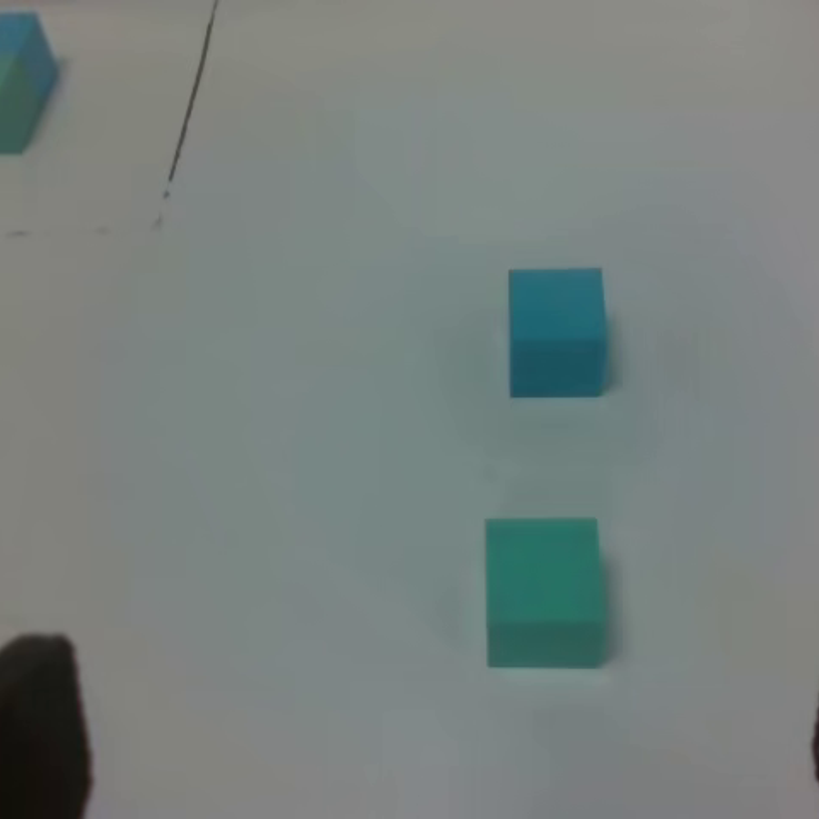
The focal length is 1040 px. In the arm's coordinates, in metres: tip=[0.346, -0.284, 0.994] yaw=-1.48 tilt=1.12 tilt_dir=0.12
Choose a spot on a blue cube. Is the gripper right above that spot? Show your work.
Blue cube: pixel (557, 333)
Going straight down, the gripper lands: below the image
Offset right in the image ~ 0.053 m
Offset up in the image ~ 0.214 m
Image right, in the arm's axes = (cos(yaw), sin(yaw)) = (cos(-1.48), sin(-1.48)) = (0.091, -0.996)
Image up, in the arm's axes = (-sin(yaw), cos(yaw)) = (0.996, 0.091)
Move = offset right * image right + offset up * image up = 0.053 * (0.091, -0.996) + 0.214 * (0.996, 0.091) = (0.218, -0.033) m
Target = tip + move = (0.346, -0.284) + (0.218, -0.033) = (0.564, -0.317) m
Length of the move = sqrt(0.218**2 + (-0.033)**2) = 0.220 m
Lined up (within 0.02 m)? 0.220 >= 0.02, so no
